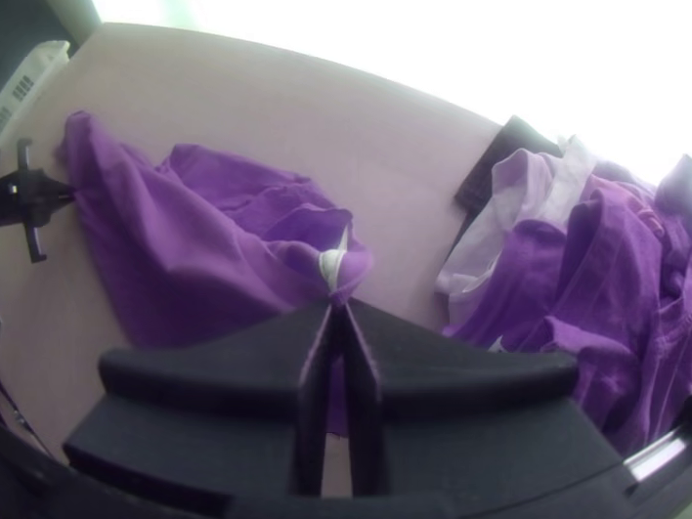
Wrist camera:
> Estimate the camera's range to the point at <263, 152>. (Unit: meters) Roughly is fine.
Looking through the camera, the point at <263, 152> is about 0.40 m away.
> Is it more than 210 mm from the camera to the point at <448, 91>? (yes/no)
yes
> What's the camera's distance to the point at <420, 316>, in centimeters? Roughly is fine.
In camera coordinates, the point at <420, 316> has a depth of 35 cm.
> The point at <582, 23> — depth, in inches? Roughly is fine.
The point at <582, 23> has a depth from the camera of 11 in.
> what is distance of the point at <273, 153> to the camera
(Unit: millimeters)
In camera coordinates, the point at <273, 153> has a depth of 398 mm.
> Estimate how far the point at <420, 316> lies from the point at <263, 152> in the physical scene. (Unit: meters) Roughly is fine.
A string stretched from the point at <263, 152> to the point at <420, 316> would measure 0.27 m.
